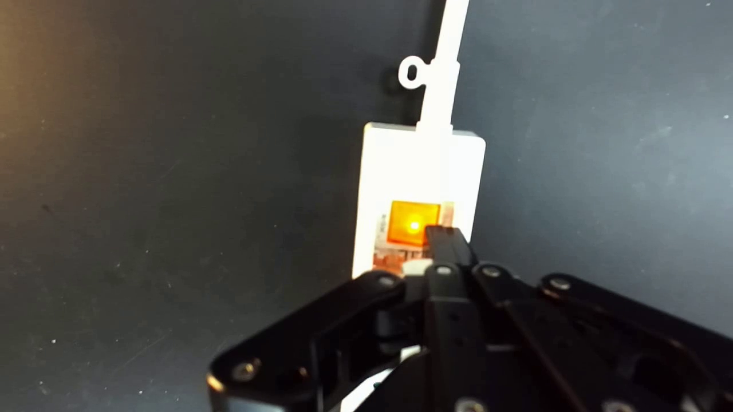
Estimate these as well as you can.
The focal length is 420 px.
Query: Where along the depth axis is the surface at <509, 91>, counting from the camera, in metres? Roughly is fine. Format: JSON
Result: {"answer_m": 0.20}
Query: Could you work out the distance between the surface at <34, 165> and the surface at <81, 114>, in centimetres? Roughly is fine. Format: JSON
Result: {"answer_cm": 4}
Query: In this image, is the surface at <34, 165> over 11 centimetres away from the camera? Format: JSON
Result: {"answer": true}
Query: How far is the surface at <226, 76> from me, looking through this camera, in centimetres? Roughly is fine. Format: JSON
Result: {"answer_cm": 20}
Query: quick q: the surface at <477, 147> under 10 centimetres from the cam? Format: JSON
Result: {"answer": false}
